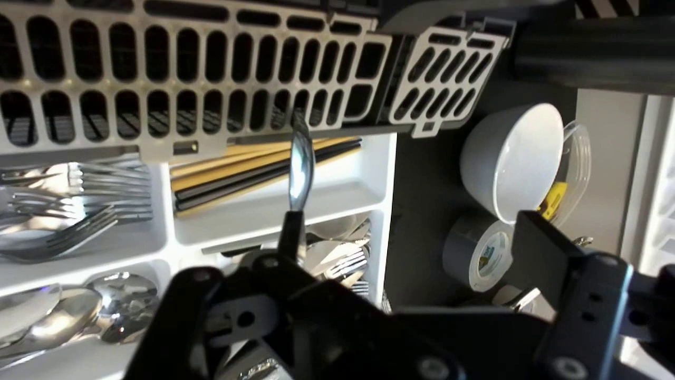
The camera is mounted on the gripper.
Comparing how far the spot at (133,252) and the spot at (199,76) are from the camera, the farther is the spot at (133,252).
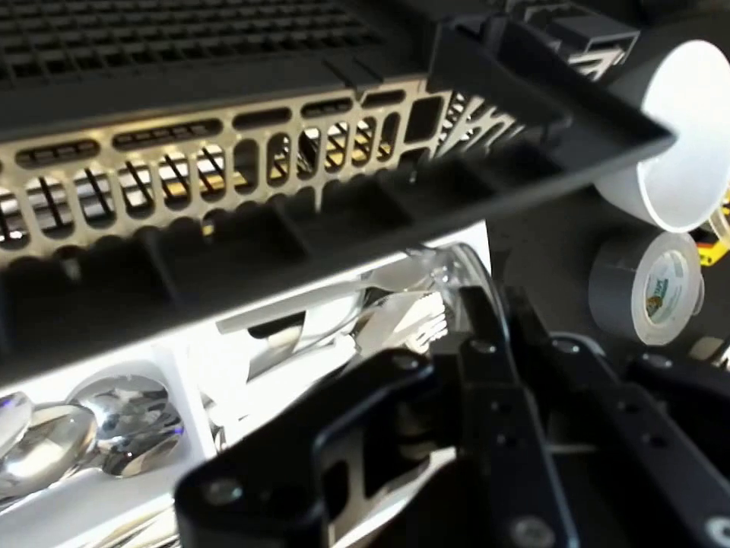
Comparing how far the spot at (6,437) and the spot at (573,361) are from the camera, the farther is the spot at (6,437).
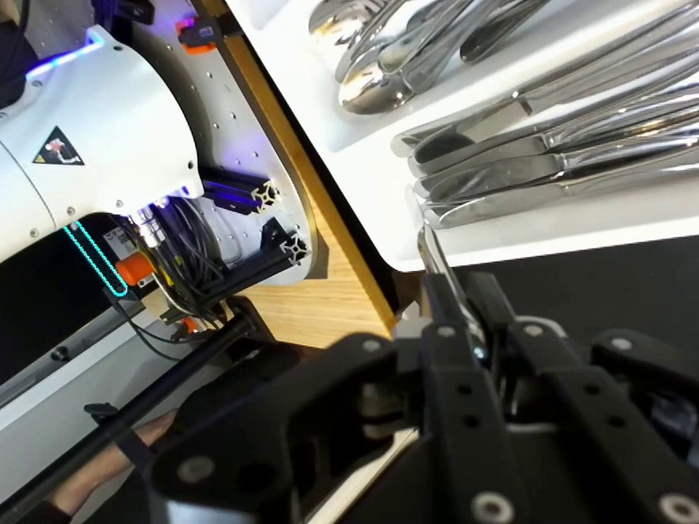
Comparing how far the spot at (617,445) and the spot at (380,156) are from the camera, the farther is the spot at (380,156).
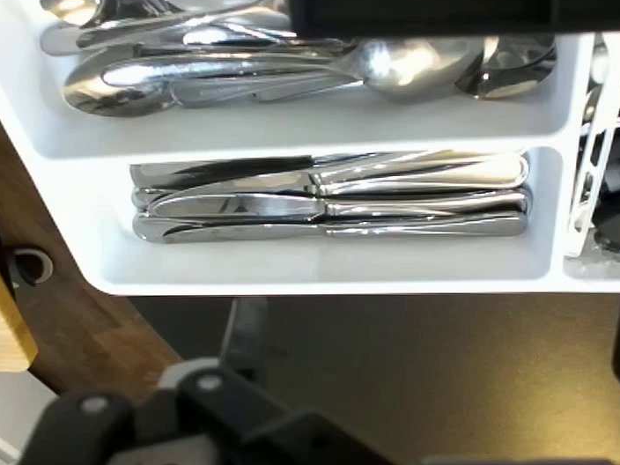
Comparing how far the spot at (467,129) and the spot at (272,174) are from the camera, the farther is the spot at (272,174).
